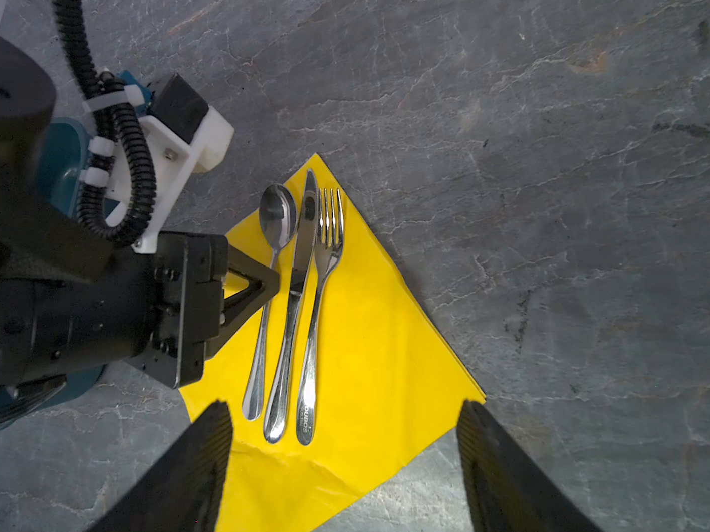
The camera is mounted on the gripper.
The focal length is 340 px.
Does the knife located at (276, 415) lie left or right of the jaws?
Easy: left.

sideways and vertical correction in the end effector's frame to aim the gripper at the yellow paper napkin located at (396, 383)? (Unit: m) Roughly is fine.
The gripper should go 0.04 metres right and 0.09 metres down.

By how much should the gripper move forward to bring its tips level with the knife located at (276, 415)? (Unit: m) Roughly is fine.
Estimated 0.10 metres.

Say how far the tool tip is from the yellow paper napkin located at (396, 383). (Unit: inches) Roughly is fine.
Around 5 inches, I'd say.

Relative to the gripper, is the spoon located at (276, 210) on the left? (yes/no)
yes

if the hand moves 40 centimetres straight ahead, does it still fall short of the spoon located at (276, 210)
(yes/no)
no

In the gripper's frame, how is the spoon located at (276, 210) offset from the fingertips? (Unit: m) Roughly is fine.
The TCP reaches the spoon located at (276, 210) after a tool-frame translation of 0.05 metres left, 0.02 metres down and 0.18 metres forward.

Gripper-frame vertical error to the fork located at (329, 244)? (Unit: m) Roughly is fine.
The up/down move of the end effector in its own frame that lines it up with the fork located at (329, 244) is 0.04 metres down.

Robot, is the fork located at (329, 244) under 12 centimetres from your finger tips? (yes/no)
no

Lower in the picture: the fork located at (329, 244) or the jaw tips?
In the picture, the jaw tips appear lower than the fork located at (329, 244).

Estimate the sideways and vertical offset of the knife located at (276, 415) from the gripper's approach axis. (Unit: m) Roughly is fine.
The alignment correction needed for the knife located at (276, 415) in gripper coordinates is 0.05 metres left and 0.13 metres down.

